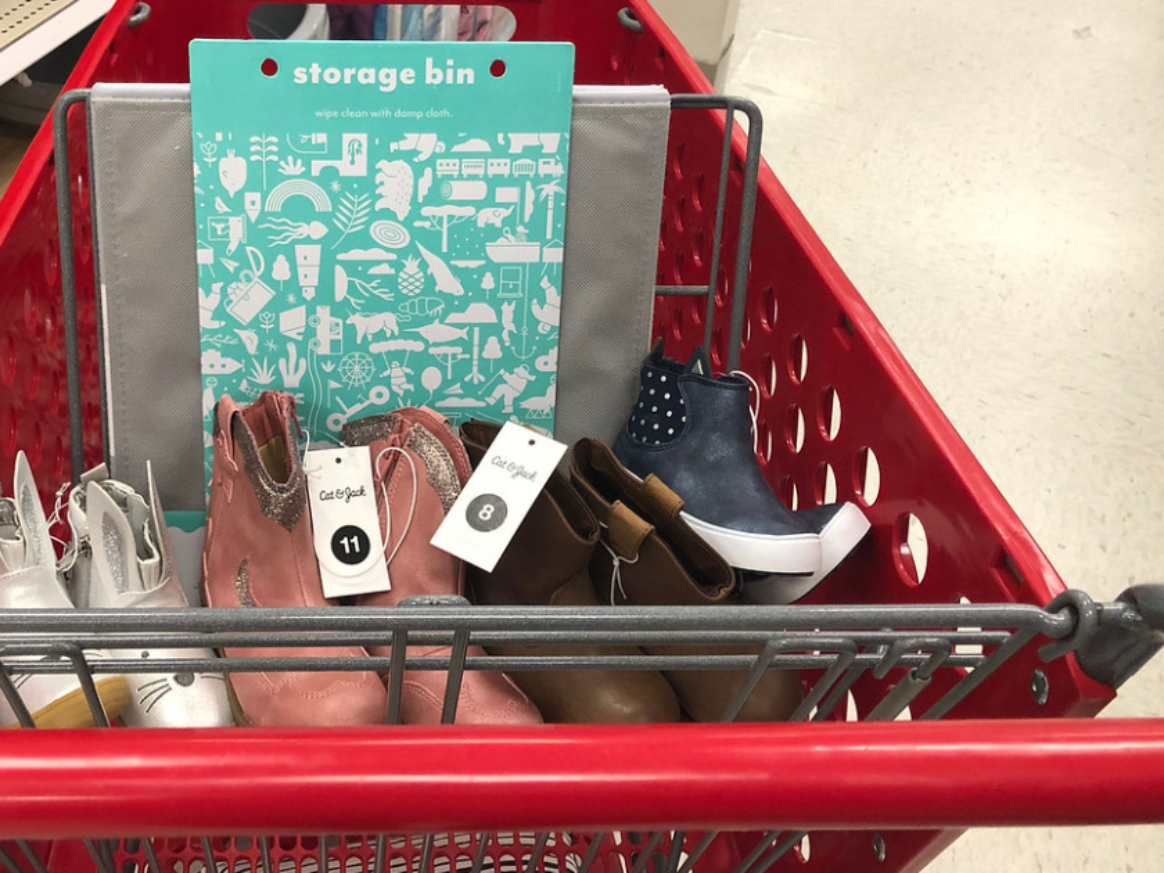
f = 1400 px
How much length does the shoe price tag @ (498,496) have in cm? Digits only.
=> 7.4
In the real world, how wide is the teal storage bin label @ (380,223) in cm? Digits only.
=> 23.5
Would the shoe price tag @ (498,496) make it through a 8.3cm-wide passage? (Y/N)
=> Y
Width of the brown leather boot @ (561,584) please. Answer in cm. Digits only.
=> 5.7
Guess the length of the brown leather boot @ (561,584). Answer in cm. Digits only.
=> 16.5
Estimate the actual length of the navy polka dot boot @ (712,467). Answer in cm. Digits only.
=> 14.3
